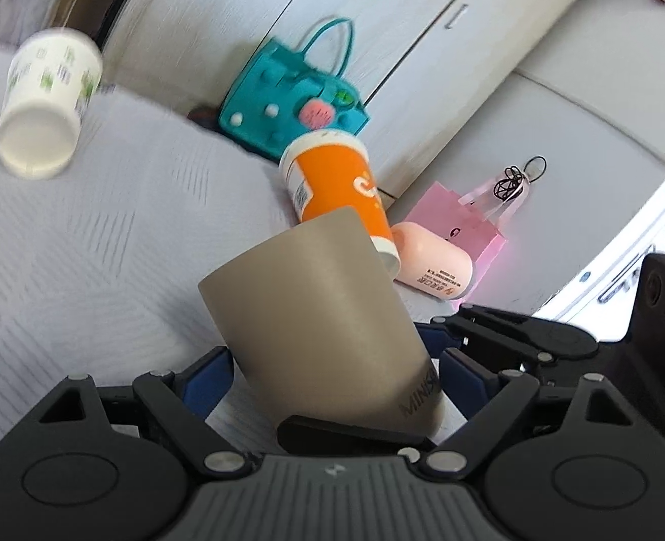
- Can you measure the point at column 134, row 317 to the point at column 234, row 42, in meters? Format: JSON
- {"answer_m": 0.839}
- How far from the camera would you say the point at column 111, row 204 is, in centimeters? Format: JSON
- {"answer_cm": 19.8}
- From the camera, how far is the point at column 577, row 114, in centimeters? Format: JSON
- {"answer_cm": 82.4}
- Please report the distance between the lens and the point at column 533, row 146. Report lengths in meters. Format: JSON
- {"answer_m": 0.935}
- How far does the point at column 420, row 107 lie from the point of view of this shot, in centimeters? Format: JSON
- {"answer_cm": 105.0}
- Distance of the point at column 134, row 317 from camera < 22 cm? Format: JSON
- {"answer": true}
